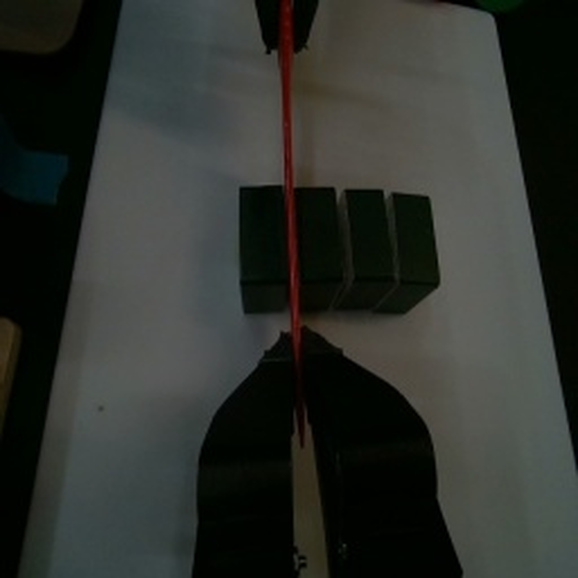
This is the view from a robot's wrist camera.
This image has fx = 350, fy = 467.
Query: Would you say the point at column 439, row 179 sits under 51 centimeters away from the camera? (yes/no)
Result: yes
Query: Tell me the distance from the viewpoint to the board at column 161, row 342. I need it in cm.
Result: about 15.9 centimeters
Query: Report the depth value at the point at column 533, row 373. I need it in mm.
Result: about 177 millimeters
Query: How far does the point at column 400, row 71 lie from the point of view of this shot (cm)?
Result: about 22.5 centimeters
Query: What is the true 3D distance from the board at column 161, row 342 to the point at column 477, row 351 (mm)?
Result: about 156 millimeters
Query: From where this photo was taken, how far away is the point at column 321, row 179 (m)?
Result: about 0.194 meters
